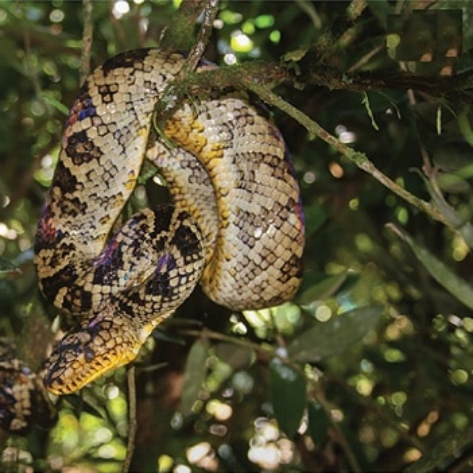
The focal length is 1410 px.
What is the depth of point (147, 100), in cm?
72.1
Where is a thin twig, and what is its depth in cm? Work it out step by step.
Location: (345, 148)
Endpoints: (243, 81), (453, 229)
Size in pixels = √((453 − 243)² + (229 − 81)²) = 257 px
Physical size ≈ 11.2 cm
Depth = focal length × physical size ÷ size in pixels = 1410 × 11.2 ÷ 257 = 61.4 cm
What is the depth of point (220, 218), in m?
0.76
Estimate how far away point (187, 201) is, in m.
0.78
